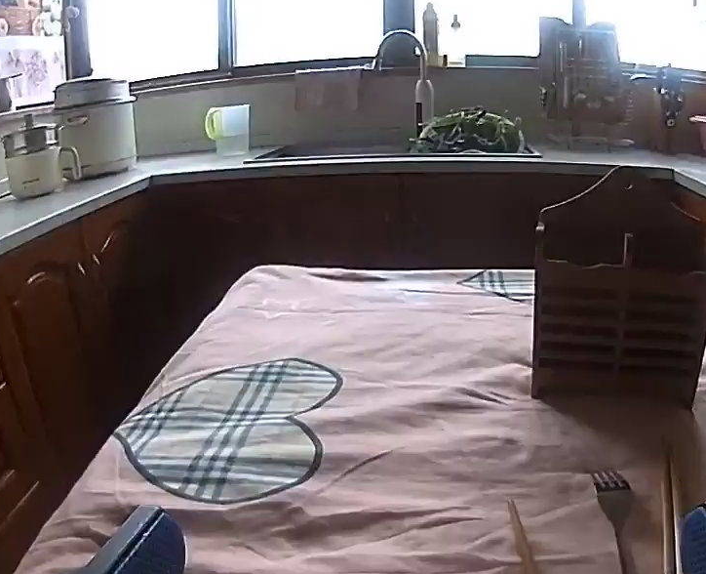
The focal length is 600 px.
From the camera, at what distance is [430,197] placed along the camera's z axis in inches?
60.21

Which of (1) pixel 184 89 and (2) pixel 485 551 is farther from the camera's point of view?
(1) pixel 184 89

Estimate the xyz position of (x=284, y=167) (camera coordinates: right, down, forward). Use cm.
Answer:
(-18.3, -31.2, 155.2)

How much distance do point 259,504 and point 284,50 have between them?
84.18 inches

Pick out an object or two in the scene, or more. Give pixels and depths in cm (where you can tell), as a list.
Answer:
- fork (626, 572): 27.7 cm
- brown wooden utensil holder (621, 306): 43.1 cm
- pink cloth (361, 435): 42.8 cm
- sink (390, 148)

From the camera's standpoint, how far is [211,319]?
26.74 inches

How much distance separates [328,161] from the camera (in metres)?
1.550

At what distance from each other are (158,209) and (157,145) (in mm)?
636

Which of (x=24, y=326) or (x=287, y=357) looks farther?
(x=24, y=326)

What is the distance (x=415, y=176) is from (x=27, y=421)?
108.4cm

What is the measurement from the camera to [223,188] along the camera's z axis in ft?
5.263

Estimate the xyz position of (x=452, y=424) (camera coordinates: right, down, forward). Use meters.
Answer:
(0.074, 0.102, 0.439)

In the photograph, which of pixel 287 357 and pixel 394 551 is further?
pixel 287 357

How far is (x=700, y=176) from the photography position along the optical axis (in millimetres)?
1284

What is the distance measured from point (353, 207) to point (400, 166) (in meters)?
0.166

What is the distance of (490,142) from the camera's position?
164.8 cm

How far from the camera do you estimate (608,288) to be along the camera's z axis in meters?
0.430

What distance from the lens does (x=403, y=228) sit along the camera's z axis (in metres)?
1.568
